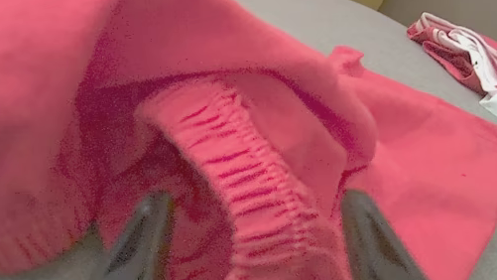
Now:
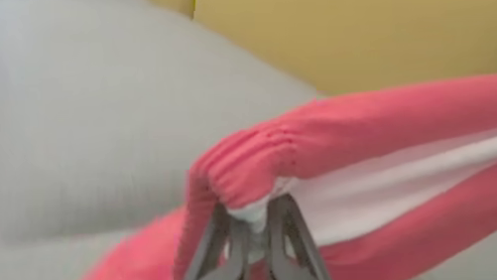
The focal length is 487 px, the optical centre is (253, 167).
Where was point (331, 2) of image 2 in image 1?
out of view
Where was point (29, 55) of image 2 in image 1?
out of view
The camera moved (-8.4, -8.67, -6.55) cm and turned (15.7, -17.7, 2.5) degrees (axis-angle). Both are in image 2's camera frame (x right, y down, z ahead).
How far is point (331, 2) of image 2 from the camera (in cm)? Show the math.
In image 1: out of view, so can't triangulate
Depth by eye: about 98.3 cm
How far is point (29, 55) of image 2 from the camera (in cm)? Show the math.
In image 1: out of view, so can't triangulate
Depth by eye: about 82.2 cm
